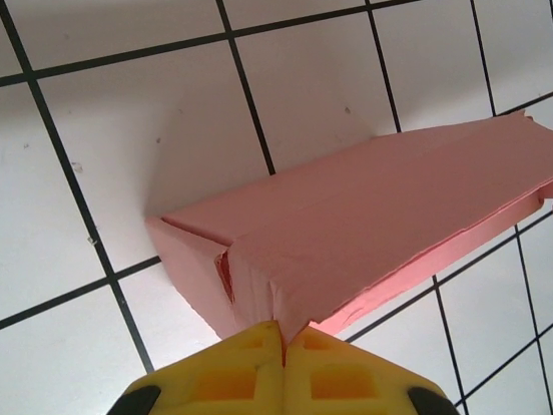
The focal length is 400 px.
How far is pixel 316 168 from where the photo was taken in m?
0.204

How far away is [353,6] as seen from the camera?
0.247 m

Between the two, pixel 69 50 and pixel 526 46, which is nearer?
pixel 69 50

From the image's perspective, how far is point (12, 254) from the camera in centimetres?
17.6

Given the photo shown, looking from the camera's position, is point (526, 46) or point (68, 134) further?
point (526, 46)

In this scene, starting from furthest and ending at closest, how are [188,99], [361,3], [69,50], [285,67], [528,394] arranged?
[528,394], [361,3], [285,67], [188,99], [69,50]

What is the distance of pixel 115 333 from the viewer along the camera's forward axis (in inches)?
7.76

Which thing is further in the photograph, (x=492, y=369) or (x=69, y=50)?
(x=492, y=369)

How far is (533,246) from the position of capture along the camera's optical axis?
0.343 metres

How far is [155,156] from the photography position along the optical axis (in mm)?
200

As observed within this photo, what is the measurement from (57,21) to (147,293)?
13.6 centimetres

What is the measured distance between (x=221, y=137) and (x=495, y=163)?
0.133 m

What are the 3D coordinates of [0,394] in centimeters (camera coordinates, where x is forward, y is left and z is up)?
(17.7, 12.4, -8.4)

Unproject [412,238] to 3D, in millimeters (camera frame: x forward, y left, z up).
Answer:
(105, -36, -8)

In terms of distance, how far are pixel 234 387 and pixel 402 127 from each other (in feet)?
0.771

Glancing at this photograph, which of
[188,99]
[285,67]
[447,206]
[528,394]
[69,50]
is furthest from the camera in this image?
[528,394]

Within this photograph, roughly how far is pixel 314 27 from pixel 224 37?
0.058m

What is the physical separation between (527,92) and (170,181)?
0.304 m

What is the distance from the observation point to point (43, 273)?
0.181 m

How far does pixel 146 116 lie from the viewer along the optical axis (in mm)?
197

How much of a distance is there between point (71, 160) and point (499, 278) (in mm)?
322

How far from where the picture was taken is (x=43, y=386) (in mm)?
184

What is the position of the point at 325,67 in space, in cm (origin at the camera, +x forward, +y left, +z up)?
(24.1, -3.0, 8.6)
